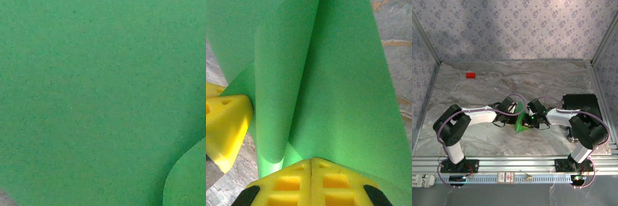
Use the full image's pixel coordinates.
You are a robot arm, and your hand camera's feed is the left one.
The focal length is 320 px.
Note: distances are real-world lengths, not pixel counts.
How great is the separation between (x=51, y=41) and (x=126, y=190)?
0.044 meters

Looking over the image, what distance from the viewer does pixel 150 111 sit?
0.293 feet

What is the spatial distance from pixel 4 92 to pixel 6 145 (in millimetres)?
13

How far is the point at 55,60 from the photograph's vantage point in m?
0.085

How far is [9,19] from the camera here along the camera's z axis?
3.30 inches

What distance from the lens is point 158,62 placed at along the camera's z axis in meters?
0.090

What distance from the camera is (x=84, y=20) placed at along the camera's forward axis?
87 millimetres

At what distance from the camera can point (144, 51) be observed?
0.089 meters

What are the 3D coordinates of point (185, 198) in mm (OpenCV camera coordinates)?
(24, 28, 90)

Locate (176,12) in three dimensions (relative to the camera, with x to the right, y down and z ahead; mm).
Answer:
(21, -25, 91)

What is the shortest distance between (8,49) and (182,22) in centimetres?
4.6

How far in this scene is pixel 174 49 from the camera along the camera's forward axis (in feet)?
0.297

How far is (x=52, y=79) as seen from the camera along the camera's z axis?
3.35 inches
